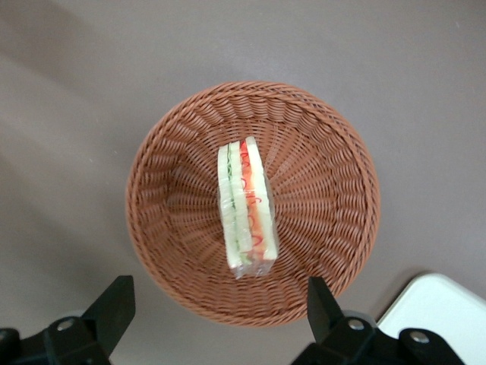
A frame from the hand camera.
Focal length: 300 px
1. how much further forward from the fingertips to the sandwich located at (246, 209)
Approximately 13.0 cm.
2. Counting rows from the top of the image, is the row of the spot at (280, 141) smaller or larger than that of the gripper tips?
Smaller.
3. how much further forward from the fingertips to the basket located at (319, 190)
Approximately 21.2 cm.
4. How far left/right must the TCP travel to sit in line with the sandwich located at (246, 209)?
Right 1.4 cm.
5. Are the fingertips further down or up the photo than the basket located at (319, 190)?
Down.
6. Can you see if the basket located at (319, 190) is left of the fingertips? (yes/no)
No.
